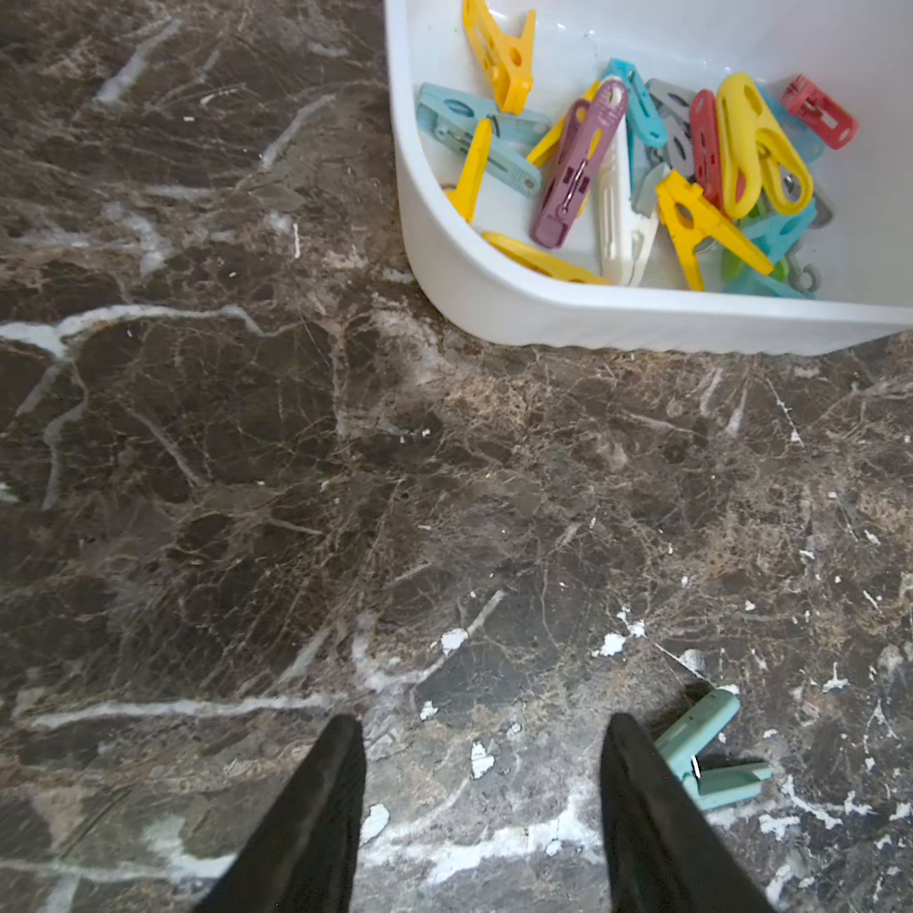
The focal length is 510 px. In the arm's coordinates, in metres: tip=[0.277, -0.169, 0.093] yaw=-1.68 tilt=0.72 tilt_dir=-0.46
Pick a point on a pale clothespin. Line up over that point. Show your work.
Pale clothespin: pixel (688, 737)
Spot straight below the gripper: (406, 664)
Offset right in the image ≈ 0.102 m
Offset up in the image ≈ -0.027 m
Image right, in the arm's axes = (cos(yaw), sin(yaw)) = (cos(-1.68), sin(-1.68)) = (-0.109, -0.994)
Image up, in the arm's axes = (-sin(yaw), cos(yaw)) = (0.994, -0.109)
Move = offset right × image right + offset up × image up = 0.102 × (-0.109, -0.994) + (-0.027) × (0.994, -0.109) = (-0.038, -0.098) m
Goal = tip + move = (0.277, -0.169) + (-0.038, -0.098) = (0.239, -0.267) m
Distance to move = √((-0.038)² + (-0.098)²) = 0.105 m
Lined up before the move (within 0.02 m)? 0.105 ≥ 0.02, so no
